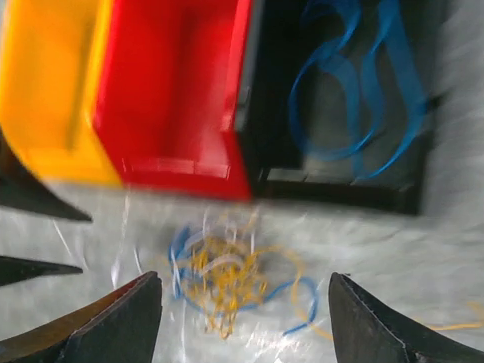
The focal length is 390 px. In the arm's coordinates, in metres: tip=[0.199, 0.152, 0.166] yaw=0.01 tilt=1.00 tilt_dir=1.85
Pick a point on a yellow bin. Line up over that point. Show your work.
Yellow bin: at (54, 33)
Spot straight below the gripper: (334, 270)
Error right in the image ≈ -0.266 m
Error up in the image ≈ 0.229 m
Image right, in the arm's axes = (cos(yaw), sin(yaw)) = (cos(0.01), sin(0.01)) = (1.000, 0.010)
Image up, in the arm's axes = (-sin(yaw), cos(yaw)) = (-0.010, 1.000)
Move = error right * image right + error up * image up = -0.266 * (1.000, 0.010) + 0.229 * (-0.010, 1.000) = (-0.268, 0.226) m
Goal = tip + move = (0.199, 0.152) + (-0.268, 0.226) = (-0.069, 0.378) m
Distance to move = sqrt((-0.268)^2 + 0.226^2) = 0.351 m
Lined up to begin with (within 0.02 m)? 0.351 >= 0.02, so no
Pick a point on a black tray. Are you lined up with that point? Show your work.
Black tray: at (281, 44)
Spot straight below the gripper: (334, 270)
Error right in the image ≈ -0.028 m
Error up in the image ≈ 0.162 m
Image right, in the arm's axes = (cos(yaw), sin(yaw)) = (cos(0.01), sin(0.01)) = (1.000, 0.010)
Image up, in the arm's axes = (-sin(yaw), cos(yaw)) = (-0.010, 1.000)
Move = error right * image right + error up * image up = -0.028 * (1.000, 0.010) + 0.162 * (-0.010, 1.000) = (-0.030, 0.162) m
Goal = tip + move = (0.199, 0.152) + (-0.030, 0.162) = (0.169, 0.314) m
Distance to move = sqrt((-0.030)^2 + 0.162^2) = 0.165 m
Lined up (within 0.02 m)? 0.165 >= 0.02, so no
